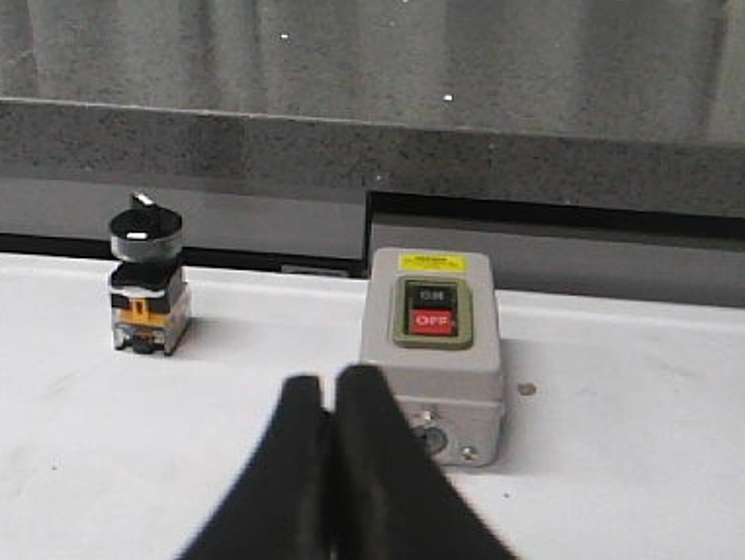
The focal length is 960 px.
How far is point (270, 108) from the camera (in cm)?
51.3
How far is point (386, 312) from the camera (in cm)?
41.4
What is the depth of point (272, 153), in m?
0.507
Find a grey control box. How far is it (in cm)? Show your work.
Position in the image: (429, 329)
Endpoints: (360, 356), (499, 356)
Span in the image = 499 - 360 = 139 px
Actual span ≈ 5.5 cm
Depth = focal length * actual span / span in the image = 960 * 5.5 / 139 = 38.0 cm
